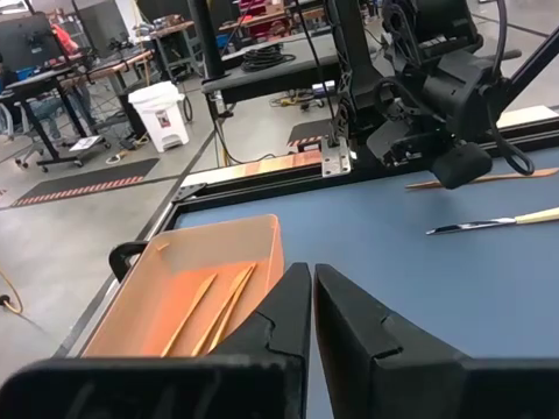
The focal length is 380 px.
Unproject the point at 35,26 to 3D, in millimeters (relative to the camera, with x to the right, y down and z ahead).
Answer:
(-2364, -1777, 3614)

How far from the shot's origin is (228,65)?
1.09 metres

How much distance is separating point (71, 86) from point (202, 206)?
404.1 cm

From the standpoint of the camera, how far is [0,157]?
5035mm

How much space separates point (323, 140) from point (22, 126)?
4.37 metres

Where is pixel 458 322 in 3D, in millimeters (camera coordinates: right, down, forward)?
(175, 111, 367)

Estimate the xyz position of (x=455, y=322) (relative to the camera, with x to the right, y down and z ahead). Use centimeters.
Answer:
(17.3, 11.1, 36.8)

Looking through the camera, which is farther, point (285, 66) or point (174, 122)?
point (174, 122)

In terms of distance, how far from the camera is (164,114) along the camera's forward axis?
3.62m

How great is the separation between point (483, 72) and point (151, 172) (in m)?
3.32

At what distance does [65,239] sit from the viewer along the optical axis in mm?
2714

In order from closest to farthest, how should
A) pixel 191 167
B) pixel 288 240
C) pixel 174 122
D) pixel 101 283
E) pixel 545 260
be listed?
pixel 545 260 → pixel 288 240 → pixel 101 283 → pixel 191 167 → pixel 174 122

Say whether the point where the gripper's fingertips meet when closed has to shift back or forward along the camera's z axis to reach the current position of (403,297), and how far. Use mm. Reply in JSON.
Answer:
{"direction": "forward", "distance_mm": 302}

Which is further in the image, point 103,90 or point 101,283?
point 103,90

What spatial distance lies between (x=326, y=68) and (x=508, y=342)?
74.0 centimetres

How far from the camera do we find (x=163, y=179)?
125.25 inches

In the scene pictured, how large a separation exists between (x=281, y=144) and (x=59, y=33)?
2.69 meters

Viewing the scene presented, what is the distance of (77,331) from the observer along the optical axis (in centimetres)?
183.7

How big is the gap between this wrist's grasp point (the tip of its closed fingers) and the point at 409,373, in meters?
0.06

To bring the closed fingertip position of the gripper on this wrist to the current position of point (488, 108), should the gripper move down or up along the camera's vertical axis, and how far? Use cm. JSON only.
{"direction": "up", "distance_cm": 12.0}

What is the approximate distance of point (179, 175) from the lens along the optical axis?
3165 mm

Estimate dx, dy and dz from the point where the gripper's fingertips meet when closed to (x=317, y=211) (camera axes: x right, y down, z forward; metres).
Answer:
(0.051, -0.017, 0.495)

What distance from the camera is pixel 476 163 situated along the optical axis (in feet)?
1.45

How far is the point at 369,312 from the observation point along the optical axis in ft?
0.24

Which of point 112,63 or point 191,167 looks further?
point 112,63

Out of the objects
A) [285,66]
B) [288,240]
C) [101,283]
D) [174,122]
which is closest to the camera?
[288,240]

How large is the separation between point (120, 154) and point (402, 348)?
4.40 metres
